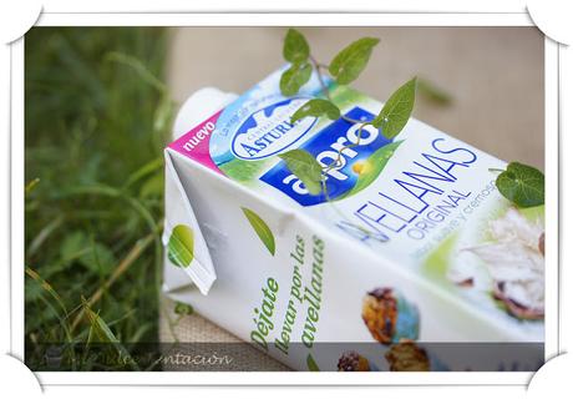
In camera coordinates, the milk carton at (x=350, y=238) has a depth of 0.43 m.
